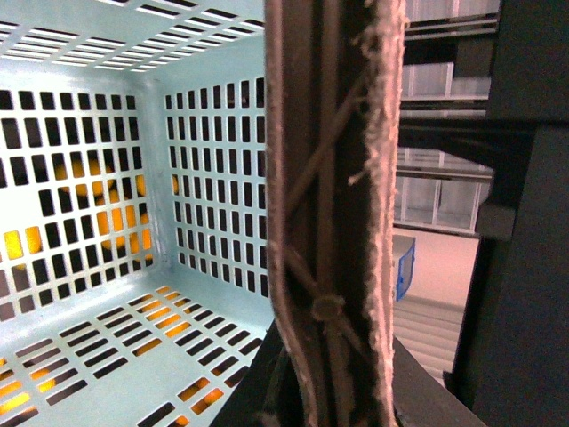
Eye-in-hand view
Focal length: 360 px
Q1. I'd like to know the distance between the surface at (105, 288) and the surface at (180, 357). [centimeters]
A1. roughly 11.3cm

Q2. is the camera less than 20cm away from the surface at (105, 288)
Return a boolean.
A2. false

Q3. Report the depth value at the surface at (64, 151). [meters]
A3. 0.286m, roughly.

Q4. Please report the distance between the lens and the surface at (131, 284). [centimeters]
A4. That's 35.5cm.

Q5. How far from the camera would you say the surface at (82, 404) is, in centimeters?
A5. About 23.9cm.

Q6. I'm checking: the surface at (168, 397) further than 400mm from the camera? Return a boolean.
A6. false

